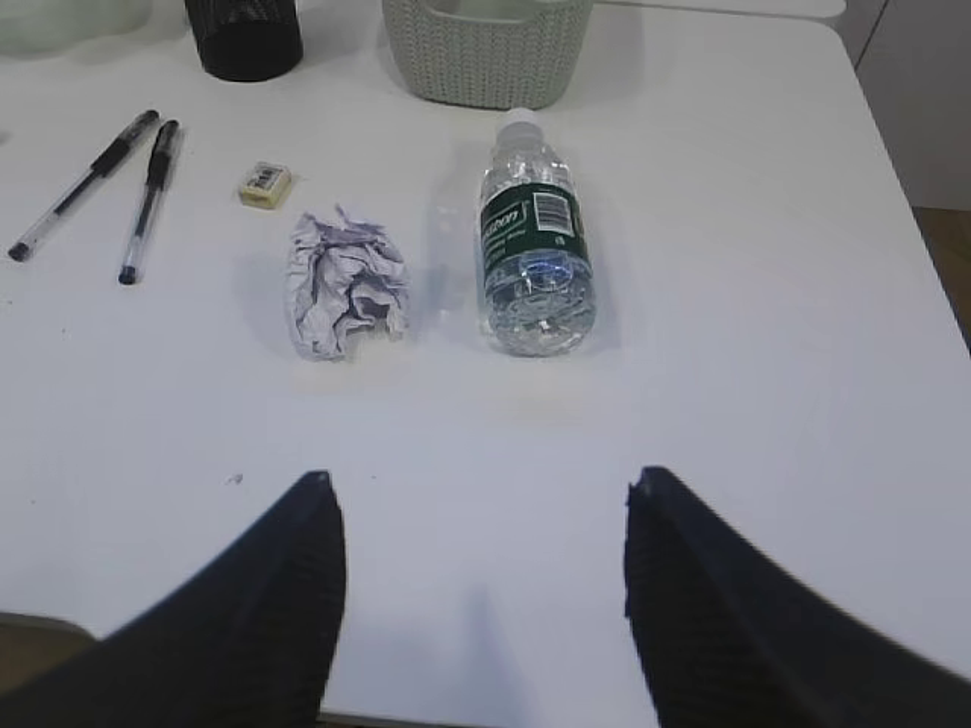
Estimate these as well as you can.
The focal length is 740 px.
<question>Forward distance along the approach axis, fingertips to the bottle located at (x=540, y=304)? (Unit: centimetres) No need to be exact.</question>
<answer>Approx. 25 centimetres.</answer>
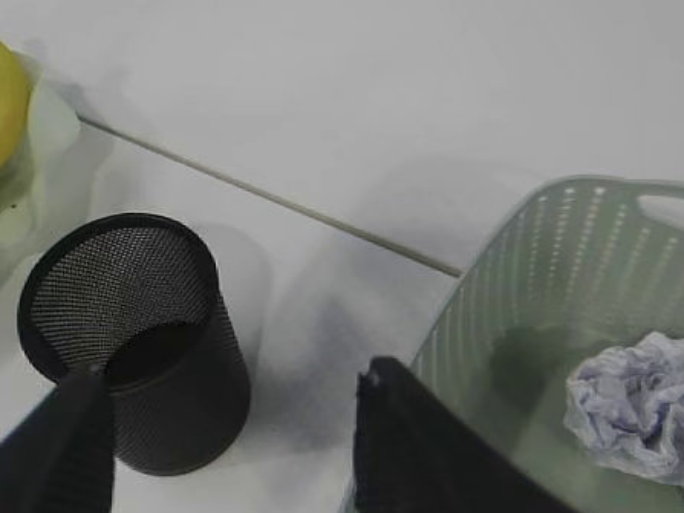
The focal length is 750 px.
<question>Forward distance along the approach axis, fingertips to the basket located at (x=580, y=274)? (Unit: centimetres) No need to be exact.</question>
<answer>Approx. 21 centimetres.</answer>
